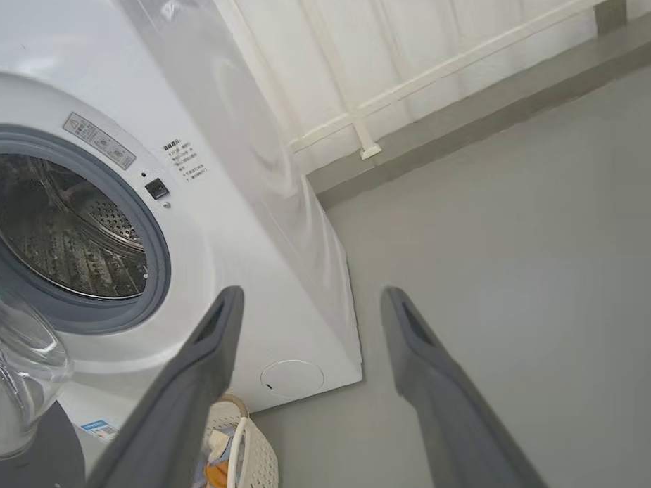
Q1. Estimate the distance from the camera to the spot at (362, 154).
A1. Looks like 1.176 m.

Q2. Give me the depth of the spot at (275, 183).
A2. It's 0.524 m away.

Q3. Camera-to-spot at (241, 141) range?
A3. 0.456 m.

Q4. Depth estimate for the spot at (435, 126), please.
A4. The depth is 1.146 m.

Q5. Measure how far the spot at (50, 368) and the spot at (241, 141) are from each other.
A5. I'd say 0.335 m.

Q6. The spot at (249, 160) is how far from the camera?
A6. 0.453 m, roughly.

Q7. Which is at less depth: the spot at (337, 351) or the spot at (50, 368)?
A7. The spot at (50, 368), I think.

